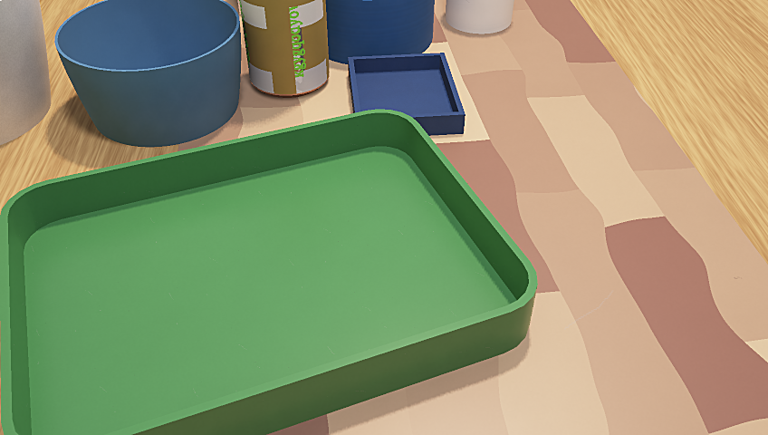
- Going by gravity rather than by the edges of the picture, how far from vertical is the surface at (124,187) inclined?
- 0 deg
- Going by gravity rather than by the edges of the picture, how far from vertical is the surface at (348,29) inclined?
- 0 deg
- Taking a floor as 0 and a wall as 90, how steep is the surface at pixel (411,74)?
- 1 deg
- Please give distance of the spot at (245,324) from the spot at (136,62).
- 10in
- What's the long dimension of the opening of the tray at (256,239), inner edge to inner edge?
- 8in
